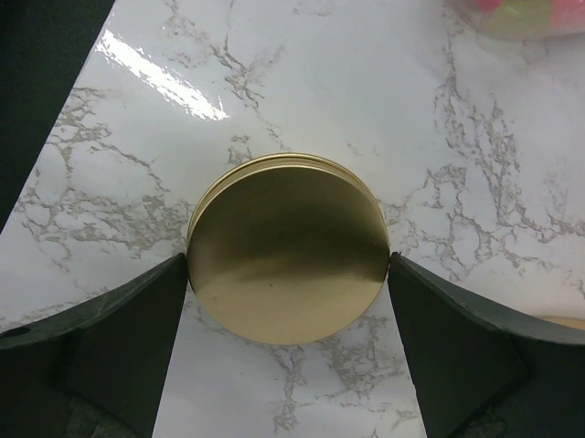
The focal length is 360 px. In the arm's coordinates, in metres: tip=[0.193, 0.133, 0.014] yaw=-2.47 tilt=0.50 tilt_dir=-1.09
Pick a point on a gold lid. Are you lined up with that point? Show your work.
Gold lid: pixel (289, 248)
Where the gripper would land: (286, 269)
Gap right in the image ≈ 0.001 m
Gap up in the image ≈ 0.012 m
Image right, in the arm's axes = (cos(yaw), sin(yaw)) = (cos(-2.47), sin(-2.47)) = (-0.783, -0.622)
Image up, in the arm's axes = (-sin(yaw), cos(yaw)) = (0.622, -0.783)
Move = gap right · image right + gap up · image up = 0.001 · (-0.783, -0.622) + 0.012 · (0.622, -0.783) = (0.007, -0.010) m
Target = tip + move = (0.193, 0.133) + (0.007, -0.010) = (0.200, 0.123) m
Distance to move = √(0.007² + (-0.010)²) = 0.012 m
Lined up (within 0.02 m)? 0.012 < 0.02, so yes
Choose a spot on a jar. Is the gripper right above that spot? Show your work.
Jar: pixel (515, 20)
Where the gripper would land: (286, 269)
Gap right in the image ≈ 0.083 m
Gap up in the image ≈ 0.093 m
Image right, in the arm's axes = (cos(yaw), sin(yaw)) = (cos(-2.47), sin(-2.47)) = (-0.783, -0.622)
Image up, in the arm's axes = (-sin(yaw), cos(yaw)) = (0.622, -0.783)
Move = gap right · image right + gap up · image up = 0.083 · (-0.783, -0.622) + 0.093 · (0.622, -0.783) = (-0.007, -0.124) m
Target = tip + move = (0.193, 0.133) + (-0.007, -0.124) = (0.186, 0.009) m
Distance to move = √((-0.007)² + (-0.124)²) = 0.124 m
Lined up (within 0.02 m)? 0.124 ≥ 0.02, so no
